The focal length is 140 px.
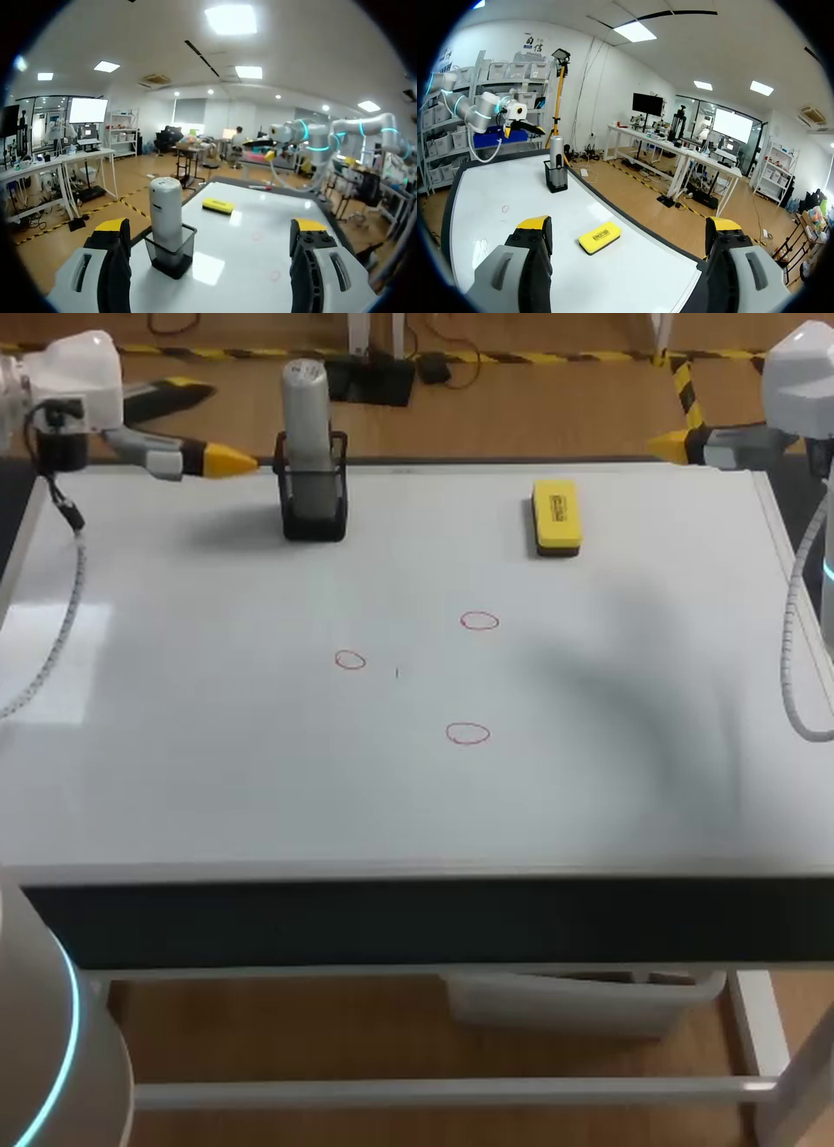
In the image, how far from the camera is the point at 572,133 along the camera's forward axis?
263.5 cm

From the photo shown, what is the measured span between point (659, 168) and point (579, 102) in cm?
227.3

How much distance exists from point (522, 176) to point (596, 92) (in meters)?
2.701

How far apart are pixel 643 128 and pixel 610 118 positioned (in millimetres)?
934

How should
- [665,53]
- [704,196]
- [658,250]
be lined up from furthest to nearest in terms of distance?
1. [665,53]
2. [704,196]
3. [658,250]

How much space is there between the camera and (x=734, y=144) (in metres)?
1.585

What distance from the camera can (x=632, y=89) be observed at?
11.276ft

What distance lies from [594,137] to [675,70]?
3.062m

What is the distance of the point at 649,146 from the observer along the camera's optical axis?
4.175 metres

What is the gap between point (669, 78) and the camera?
416.7 cm

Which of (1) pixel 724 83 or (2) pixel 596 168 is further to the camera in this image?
(1) pixel 724 83

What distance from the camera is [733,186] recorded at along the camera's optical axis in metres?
1.297

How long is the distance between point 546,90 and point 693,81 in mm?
4262

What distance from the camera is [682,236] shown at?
1256 millimetres

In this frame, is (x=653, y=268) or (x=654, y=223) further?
(x=654, y=223)

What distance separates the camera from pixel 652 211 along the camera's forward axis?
1625 millimetres

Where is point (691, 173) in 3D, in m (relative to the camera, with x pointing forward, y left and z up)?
(2.134, -1.043, -0.227)

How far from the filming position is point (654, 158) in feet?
11.482

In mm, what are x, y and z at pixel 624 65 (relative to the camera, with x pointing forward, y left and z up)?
(2895, 108, 2403)

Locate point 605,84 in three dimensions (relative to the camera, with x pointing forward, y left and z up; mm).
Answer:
(2767, 526, 1690)

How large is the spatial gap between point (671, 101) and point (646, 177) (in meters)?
4.204

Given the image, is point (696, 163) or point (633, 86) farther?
point (633, 86)

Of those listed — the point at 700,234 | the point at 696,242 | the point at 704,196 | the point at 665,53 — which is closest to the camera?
the point at 696,242
